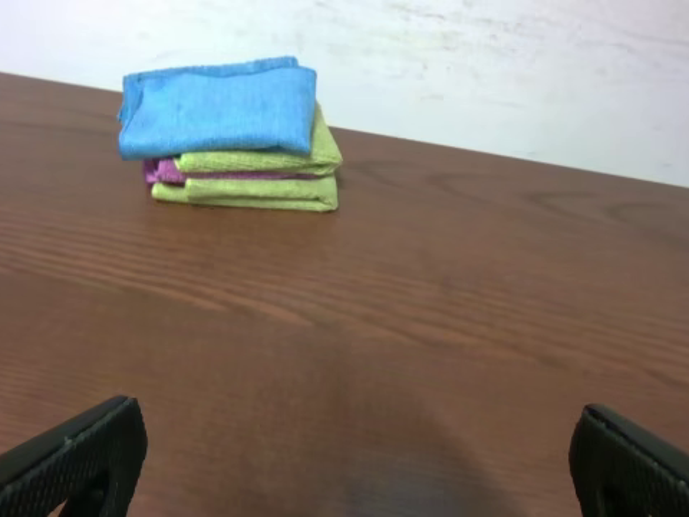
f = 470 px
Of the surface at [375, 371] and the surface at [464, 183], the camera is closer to the surface at [375, 371].
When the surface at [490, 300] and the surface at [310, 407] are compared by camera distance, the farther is the surface at [490, 300].
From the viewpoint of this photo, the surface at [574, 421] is 0.289 metres away.
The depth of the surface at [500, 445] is 0.270 metres.
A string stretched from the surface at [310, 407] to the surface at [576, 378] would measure 0.185 metres.
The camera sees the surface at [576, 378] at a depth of 0.317 metres.
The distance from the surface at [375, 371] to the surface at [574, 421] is 0.130 metres.
